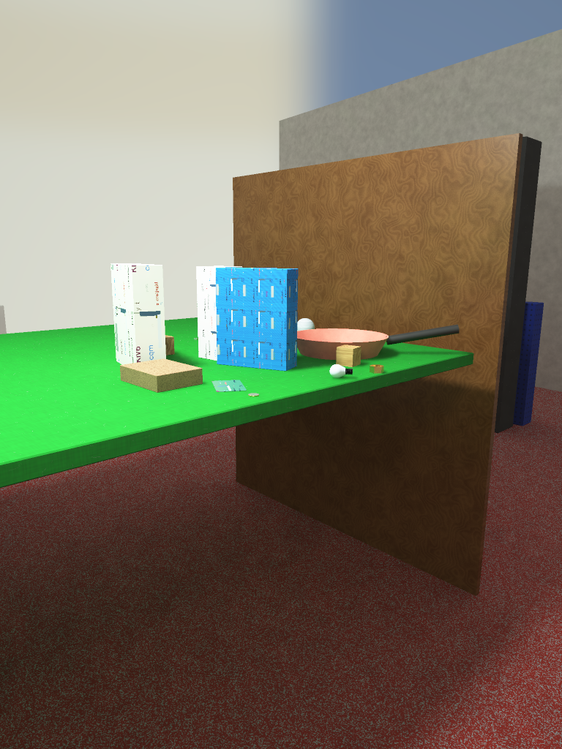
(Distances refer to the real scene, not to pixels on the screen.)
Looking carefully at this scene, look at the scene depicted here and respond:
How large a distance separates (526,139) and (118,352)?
248.7 cm

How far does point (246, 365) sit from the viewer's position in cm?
116.8

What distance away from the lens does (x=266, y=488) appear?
224.0cm

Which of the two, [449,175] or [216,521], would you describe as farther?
[216,521]

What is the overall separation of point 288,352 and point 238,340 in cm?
11.5

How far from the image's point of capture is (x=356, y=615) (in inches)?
59.28

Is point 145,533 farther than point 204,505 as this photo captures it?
No

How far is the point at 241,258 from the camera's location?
7.050 ft

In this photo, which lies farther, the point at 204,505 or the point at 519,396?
the point at 519,396

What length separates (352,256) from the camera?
5.740 ft

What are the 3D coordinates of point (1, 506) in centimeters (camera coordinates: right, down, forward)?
(-109.9, 51.9, 213.9)

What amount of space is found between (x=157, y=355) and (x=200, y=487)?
4.381 ft

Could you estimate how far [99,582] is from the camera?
1648 millimetres

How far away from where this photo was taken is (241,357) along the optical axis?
1.17 meters

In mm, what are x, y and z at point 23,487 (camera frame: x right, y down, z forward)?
(-1096, 481, 2314)

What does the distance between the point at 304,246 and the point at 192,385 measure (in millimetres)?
1039

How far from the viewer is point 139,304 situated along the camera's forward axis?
1.06 meters
